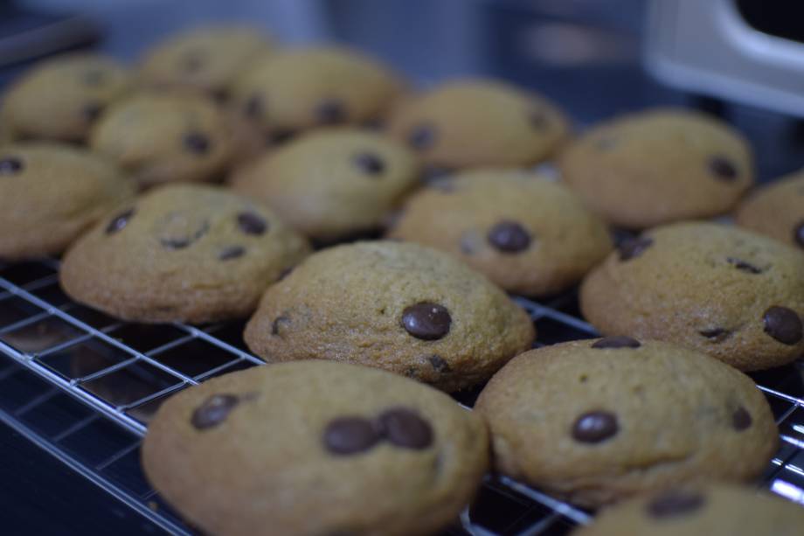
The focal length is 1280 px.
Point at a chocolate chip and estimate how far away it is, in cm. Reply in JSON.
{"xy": [350, 435], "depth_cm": 23.4}
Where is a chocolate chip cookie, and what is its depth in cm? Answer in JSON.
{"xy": [624, 420], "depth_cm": 24.4}
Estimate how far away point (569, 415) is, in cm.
24.8
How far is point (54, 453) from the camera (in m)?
0.272
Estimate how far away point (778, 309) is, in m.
0.287
